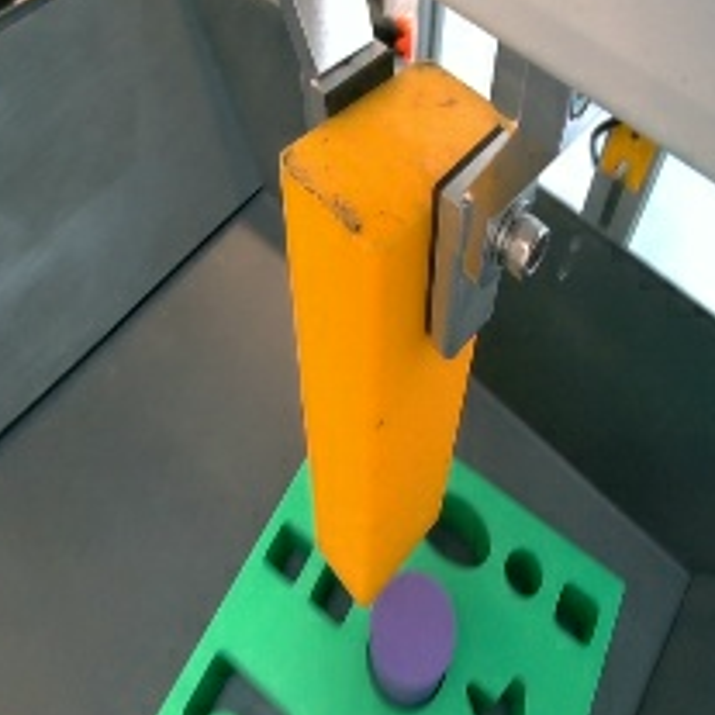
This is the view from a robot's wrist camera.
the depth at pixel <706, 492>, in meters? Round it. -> 0.38 m.
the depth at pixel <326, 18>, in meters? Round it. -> 0.13 m.
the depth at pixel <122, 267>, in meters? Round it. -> 0.52 m.
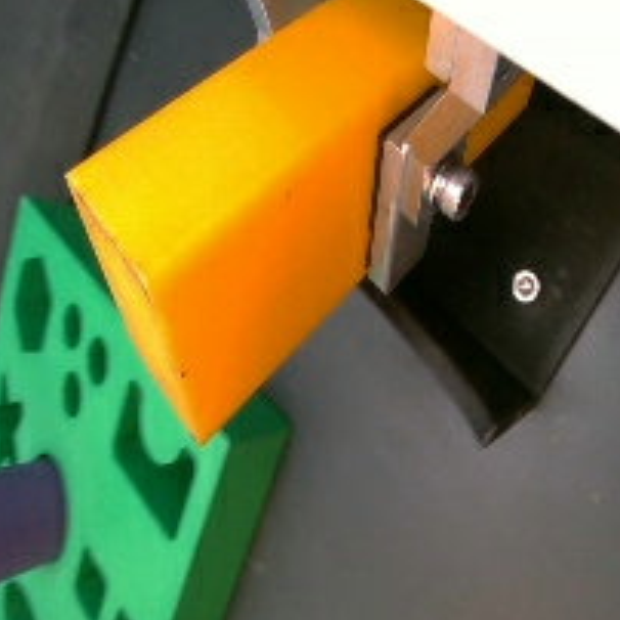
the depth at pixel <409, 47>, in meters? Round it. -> 0.12 m.
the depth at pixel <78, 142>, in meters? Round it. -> 0.37 m.
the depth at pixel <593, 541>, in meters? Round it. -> 0.18 m.
